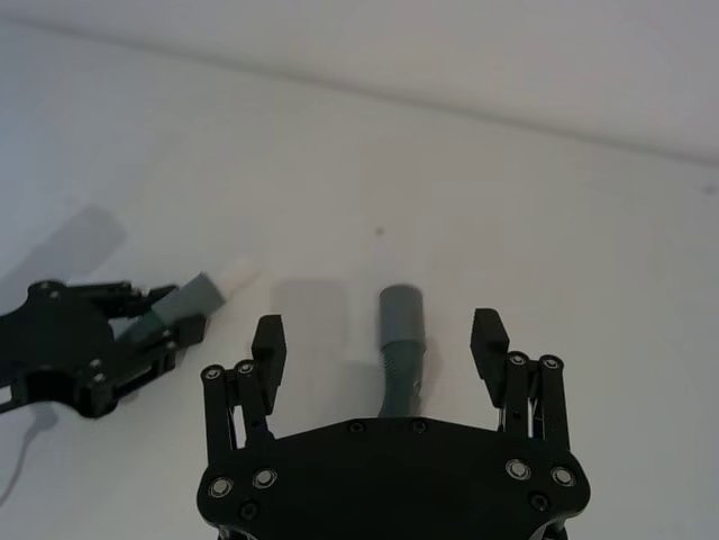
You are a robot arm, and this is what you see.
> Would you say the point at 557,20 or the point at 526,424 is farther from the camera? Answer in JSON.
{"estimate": "point at 557,20"}
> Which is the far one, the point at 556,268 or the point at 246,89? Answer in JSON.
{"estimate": "point at 246,89"}
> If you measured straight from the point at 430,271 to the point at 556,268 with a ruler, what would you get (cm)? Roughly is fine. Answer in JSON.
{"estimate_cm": 9}
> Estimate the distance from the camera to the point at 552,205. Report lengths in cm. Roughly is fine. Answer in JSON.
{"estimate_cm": 35}
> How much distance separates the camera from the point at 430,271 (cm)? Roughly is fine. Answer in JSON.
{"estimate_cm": 31}
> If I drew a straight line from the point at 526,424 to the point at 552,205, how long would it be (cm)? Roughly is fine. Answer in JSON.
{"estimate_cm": 26}
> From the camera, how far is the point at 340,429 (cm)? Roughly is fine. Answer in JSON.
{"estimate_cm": 12}
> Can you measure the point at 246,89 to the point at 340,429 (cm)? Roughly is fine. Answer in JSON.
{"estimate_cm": 41}
